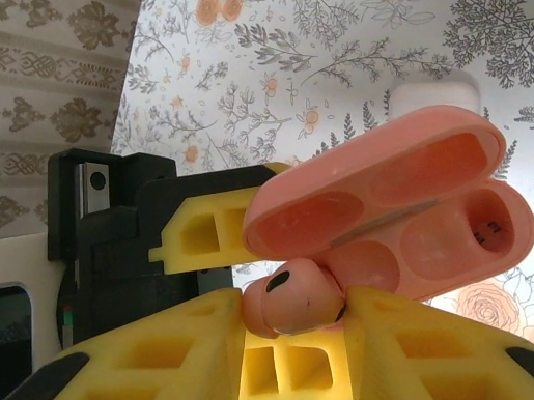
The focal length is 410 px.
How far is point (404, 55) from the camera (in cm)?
30.1
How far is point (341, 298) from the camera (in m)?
0.09
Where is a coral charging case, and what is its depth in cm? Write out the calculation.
Location: (402, 205)
Edges: (276, 259), (490, 179)
Size in the image = √((490 - 276)² + (259 - 179)²) = 228 px
Actual size ≈ 5.3 cm
Depth = focal length · actual size / size in the image = 410 · 5.3 / 228 = 9.5 cm
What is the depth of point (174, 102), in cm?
47.9
